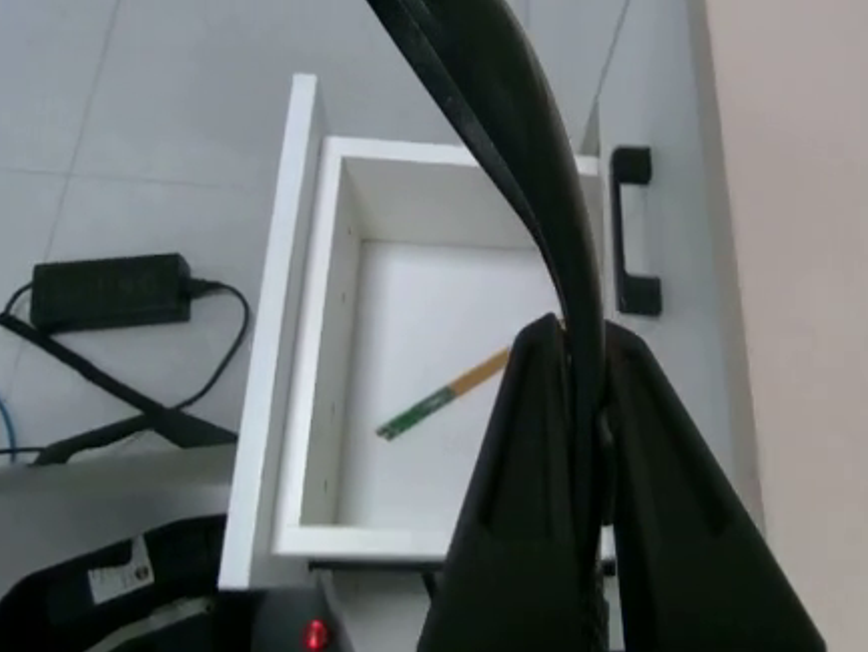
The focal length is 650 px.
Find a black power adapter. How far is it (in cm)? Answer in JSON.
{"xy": [105, 291], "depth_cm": 95.1}
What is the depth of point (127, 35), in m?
1.127
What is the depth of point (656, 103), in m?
0.366
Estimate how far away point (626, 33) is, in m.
0.444
